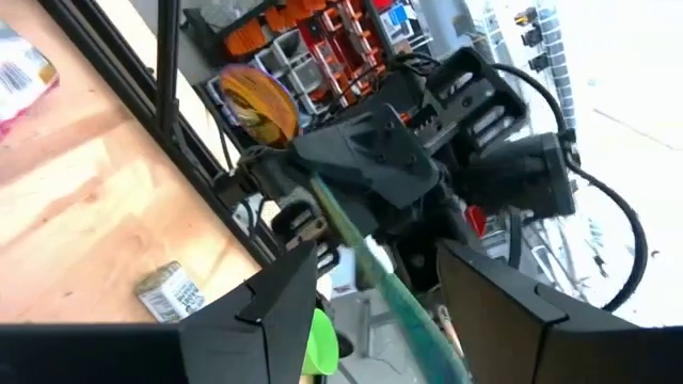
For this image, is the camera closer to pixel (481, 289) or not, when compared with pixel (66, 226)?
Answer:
yep
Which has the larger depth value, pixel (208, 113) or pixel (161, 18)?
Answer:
pixel (208, 113)
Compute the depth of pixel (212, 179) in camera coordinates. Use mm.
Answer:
584
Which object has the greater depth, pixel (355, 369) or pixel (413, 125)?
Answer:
pixel (355, 369)
